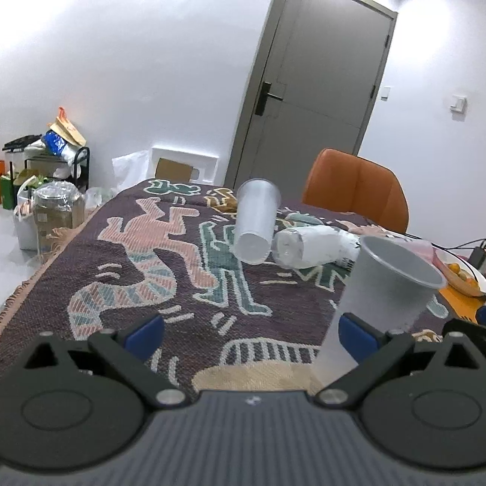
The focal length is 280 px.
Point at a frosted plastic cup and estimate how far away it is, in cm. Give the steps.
Location: (258, 196)
Edge pixels: (236, 220), (274, 222)
Apparent span = sqrt((274 - 236)**2 + (222 - 220)**2) = 38 px
Actual span ~ 5.8 cm
Distance = focal length * actual span / apparent span = 280 * 5.8 / 38 = 42.7 cm
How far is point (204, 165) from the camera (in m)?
1.723
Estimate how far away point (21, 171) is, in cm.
138.8
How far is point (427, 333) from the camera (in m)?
0.335
